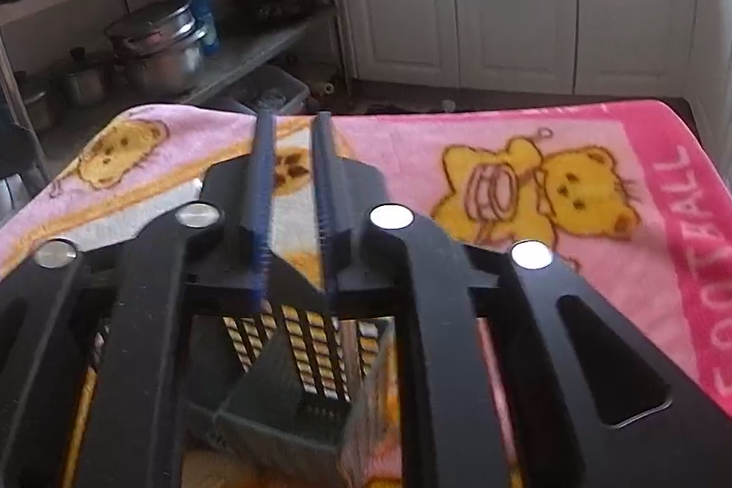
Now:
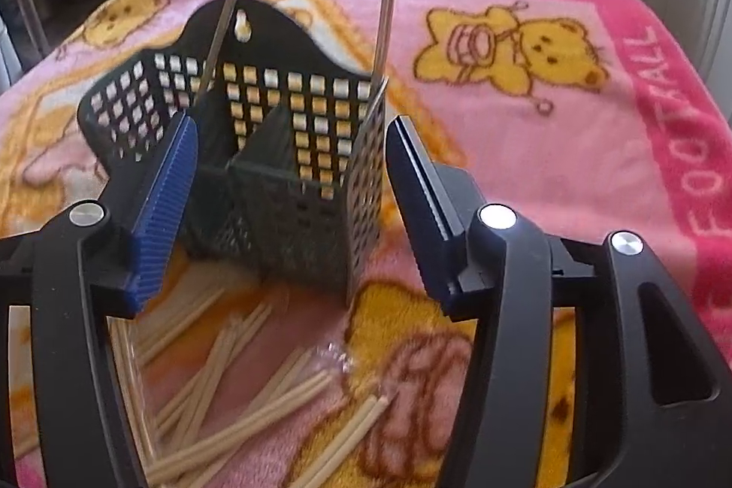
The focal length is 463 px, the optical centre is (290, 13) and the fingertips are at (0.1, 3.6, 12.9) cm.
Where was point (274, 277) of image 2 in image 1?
[271, 474]
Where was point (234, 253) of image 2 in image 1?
[228, 451]
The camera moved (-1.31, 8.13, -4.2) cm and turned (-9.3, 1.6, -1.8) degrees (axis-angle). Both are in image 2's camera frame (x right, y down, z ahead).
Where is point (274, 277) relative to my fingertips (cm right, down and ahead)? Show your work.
In image 1: (271, 474)
Lens distortion: too large to triangulate
Depth by eye ≈ 25.9 cm
Right of the camera ≈ -1.0 cm
Down from the camera ≈ 16.8 cm
Offset = (right, down, depth) - fingertips = (-1.0, 16.8, 25.9) - (0.1, 3.6, 12.9) = (-1.1, 13.2, 13.0) cm
Between the fingers? no
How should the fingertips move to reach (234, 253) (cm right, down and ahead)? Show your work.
In image 1: (228, 451)
Lens distortion: too large to triangulate
Depth by eye ≈ 26.5 cm
Right of the camera ≈ -3.6 cm
Down from the camera ≈ 15.3 cm
Offset = (right, down, depth) - fingertips = (-3.6, 15.3, 26.5) - (0.1, 3.6, 12.9) = (-3.7, 11.7, 13.6) cm
Between the fingers? no
